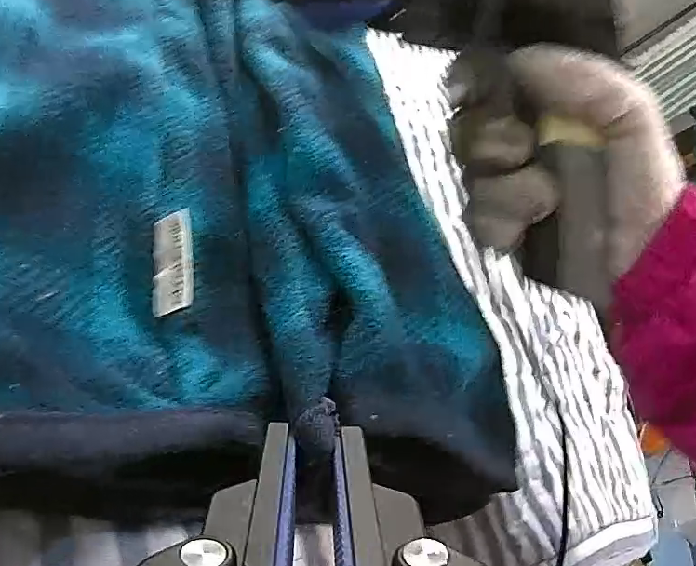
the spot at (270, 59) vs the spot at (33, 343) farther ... the spot at (270, 59)
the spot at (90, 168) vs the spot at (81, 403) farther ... the spot at (90, 168)
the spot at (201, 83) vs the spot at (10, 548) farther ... the spot at (201, 83)
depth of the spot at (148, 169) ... 0.170 m
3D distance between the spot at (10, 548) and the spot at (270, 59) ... 0.189 m
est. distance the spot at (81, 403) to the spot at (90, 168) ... 0.071 m
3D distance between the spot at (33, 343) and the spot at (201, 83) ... 0.114 m
